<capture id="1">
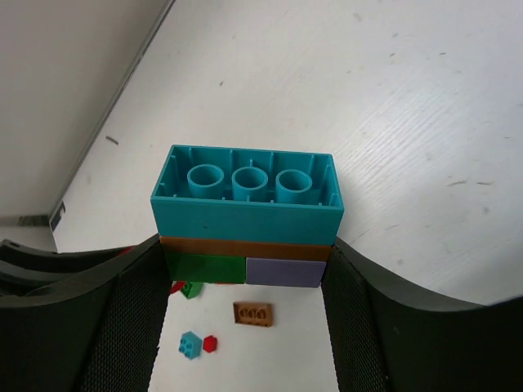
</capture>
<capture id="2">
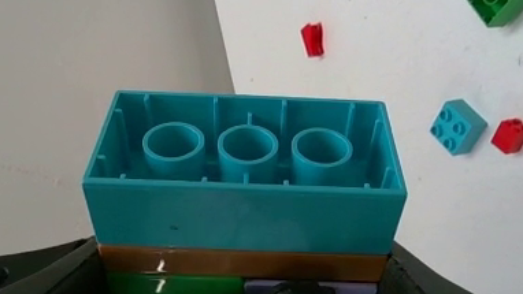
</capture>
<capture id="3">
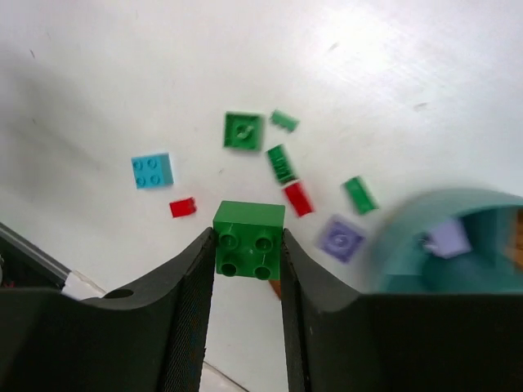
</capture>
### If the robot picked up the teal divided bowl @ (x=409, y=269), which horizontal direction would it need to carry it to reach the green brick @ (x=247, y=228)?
left

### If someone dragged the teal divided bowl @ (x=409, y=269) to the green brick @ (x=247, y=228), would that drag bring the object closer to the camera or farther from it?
closer

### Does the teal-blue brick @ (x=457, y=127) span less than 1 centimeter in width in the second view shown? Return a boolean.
false

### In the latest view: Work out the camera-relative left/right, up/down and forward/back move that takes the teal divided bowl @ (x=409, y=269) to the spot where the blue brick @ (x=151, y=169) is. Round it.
left: 23 centimeters; up: 9 centimeters; forward: 5 centimeters

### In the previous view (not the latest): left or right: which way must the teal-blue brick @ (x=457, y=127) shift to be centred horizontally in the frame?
left

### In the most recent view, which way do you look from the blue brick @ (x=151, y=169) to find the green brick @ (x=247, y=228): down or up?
down

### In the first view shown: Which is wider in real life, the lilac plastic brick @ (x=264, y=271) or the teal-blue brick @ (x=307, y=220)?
the teal-blue brick

